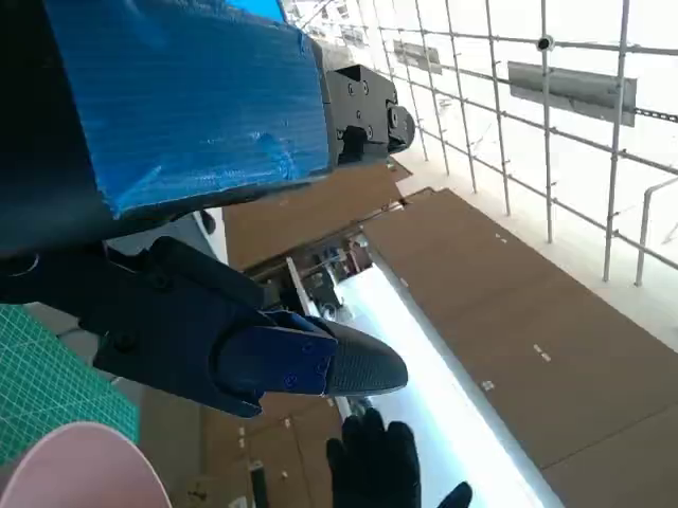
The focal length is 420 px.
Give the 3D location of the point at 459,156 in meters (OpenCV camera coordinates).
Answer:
(1.322, -1.095, 4.519)

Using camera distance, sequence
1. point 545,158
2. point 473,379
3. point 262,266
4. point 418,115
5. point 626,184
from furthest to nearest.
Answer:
point 418,115 → point 262,266 → point 545,158 → point 626,184 → point 473,379

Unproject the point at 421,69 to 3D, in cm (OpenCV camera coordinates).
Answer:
(90.4, -203.6, 449.4)

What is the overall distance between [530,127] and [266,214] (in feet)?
8.728

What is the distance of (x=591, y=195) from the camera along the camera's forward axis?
2962mm

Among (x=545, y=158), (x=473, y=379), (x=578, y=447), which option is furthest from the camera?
(x=545, y=158)

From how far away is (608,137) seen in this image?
263.0 cm

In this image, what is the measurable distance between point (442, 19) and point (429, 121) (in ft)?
3.939

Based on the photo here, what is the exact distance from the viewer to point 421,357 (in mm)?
2786

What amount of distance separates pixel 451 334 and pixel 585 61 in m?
1.890

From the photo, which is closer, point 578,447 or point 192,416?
point 578,447

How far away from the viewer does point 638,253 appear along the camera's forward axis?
2.822 meters

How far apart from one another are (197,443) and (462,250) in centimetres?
215.0

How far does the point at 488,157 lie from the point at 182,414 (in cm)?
342.5

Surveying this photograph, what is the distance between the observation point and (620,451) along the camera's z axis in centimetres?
165.4

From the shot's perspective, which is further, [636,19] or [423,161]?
[423,161]

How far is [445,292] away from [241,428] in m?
1.509

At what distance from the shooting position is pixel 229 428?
230.3 cm

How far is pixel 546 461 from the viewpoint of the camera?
171.4cm

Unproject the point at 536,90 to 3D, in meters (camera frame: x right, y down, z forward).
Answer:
(1.463, -1.224, 3.034)

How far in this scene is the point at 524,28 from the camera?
290.4 centimetres

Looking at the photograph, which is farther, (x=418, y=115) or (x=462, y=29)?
(x=418, y=115)

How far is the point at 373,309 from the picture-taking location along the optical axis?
3.344 meters
